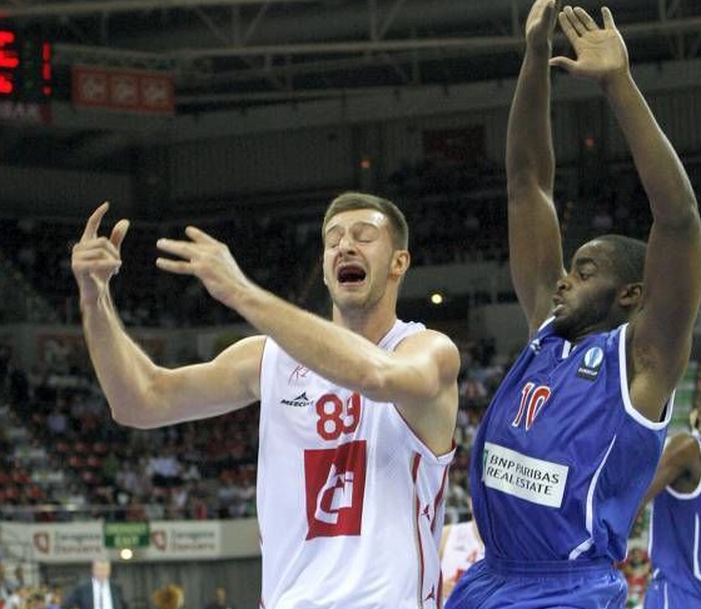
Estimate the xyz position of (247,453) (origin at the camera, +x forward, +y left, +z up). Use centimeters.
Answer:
(2949, 185, -266)

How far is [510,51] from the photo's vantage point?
3202cm

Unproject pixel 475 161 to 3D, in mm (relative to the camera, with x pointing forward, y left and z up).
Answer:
(34212, -2600, 2978)

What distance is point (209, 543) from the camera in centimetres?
2628

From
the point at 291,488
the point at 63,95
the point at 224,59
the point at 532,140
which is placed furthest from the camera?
the point at 224,59

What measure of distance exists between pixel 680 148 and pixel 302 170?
811 centimetres

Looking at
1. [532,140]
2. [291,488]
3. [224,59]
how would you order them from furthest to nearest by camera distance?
[224,59] > [532,140] > [291,488]

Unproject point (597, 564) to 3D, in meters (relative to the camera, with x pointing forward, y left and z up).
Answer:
(4.73, -0.71, -0.75)

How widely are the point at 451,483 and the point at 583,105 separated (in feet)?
36.0

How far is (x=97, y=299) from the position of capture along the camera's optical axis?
15.2 ft

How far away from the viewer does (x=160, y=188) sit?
36043 millimetres

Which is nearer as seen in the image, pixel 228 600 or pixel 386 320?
pixel 386 320

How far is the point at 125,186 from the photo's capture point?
36394 millimetres

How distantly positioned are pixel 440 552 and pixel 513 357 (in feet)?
83.2

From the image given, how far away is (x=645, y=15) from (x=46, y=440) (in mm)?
13297

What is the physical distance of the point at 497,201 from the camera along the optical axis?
3389 cm

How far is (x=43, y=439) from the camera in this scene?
2966 centimetres

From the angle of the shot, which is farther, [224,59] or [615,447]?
[224,59]

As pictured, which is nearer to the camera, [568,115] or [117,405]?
[117,405]

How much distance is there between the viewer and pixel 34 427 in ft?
98.3

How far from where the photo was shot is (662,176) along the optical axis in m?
4.60

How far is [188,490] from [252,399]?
23.3m

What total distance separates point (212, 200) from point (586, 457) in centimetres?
3174
